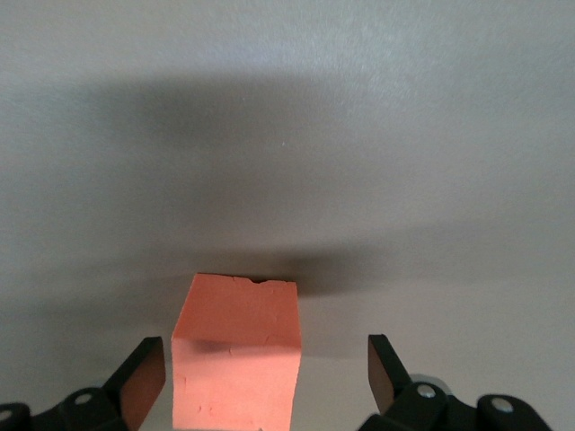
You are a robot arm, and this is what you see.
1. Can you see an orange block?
Yep.
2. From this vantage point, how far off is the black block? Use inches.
I can't see the black block here.
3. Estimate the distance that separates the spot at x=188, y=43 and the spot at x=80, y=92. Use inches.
About 2.4 inches.
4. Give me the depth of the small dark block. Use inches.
There isn't a small dark block in this view.
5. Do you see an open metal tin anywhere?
Nope.
